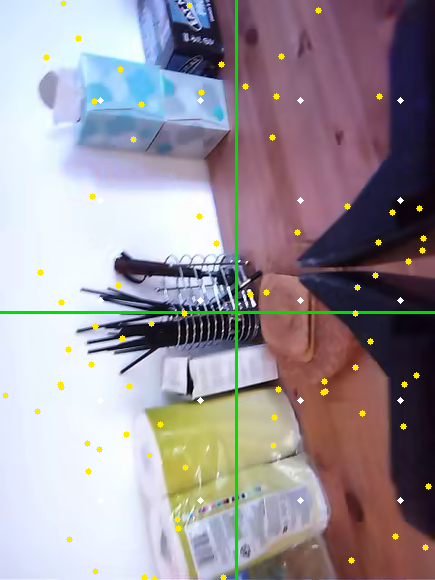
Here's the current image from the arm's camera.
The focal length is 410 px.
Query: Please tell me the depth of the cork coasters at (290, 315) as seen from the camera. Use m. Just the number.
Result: 0.524
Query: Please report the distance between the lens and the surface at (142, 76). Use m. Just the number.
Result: 0.661
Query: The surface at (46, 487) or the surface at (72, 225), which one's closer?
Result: surface at (46, 487)
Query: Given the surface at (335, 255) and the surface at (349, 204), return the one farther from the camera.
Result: surface at (349, 204)
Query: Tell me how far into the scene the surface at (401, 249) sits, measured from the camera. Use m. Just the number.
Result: 0.097
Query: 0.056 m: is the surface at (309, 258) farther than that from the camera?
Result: Yes.
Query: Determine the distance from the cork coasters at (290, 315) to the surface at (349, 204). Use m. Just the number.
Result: 0.154
